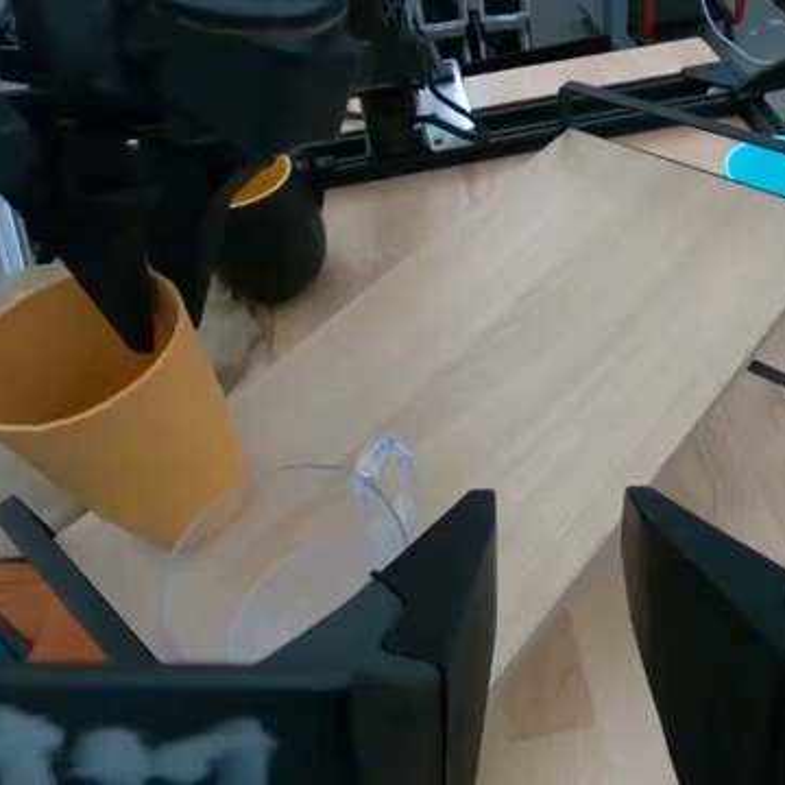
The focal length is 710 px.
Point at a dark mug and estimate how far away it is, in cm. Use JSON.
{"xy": [271, 258], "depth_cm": 58.3}
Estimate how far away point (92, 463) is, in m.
0.244
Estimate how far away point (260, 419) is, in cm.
35.0
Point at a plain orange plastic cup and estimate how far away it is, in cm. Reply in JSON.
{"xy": [110, 415], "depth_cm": 23.2}
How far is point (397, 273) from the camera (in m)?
0.410
